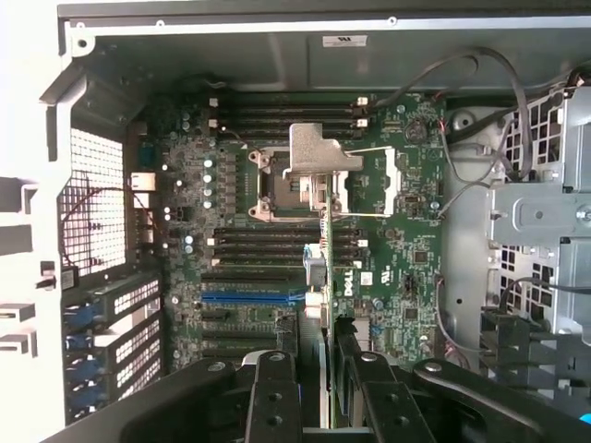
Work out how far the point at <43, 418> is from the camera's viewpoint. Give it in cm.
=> 23.3
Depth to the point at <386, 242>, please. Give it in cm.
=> 36.5
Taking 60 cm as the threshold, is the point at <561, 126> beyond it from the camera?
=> nope
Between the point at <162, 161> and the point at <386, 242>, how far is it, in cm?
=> 24.2
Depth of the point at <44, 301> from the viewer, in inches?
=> 9.1
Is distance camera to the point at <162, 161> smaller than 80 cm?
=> yep
